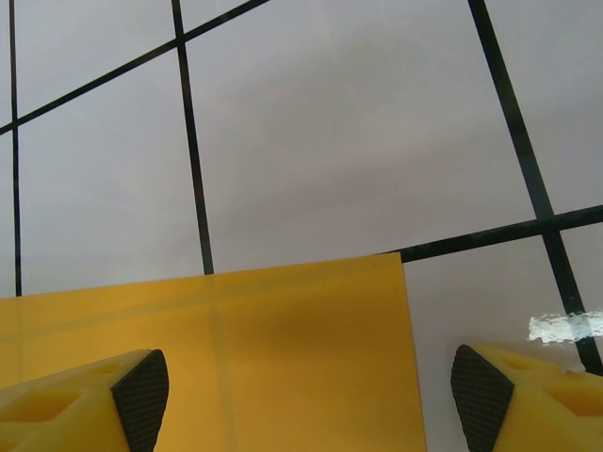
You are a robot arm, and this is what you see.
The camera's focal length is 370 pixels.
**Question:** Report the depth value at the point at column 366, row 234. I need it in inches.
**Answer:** 4.2 in

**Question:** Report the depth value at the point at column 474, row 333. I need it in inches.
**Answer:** 3.7 in

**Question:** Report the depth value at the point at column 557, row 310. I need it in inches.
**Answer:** 3.5 in

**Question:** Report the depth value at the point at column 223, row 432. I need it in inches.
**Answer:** 4.6 in

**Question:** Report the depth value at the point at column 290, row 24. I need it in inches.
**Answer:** 4.9 in

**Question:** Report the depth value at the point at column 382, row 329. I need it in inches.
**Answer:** 4.0 in

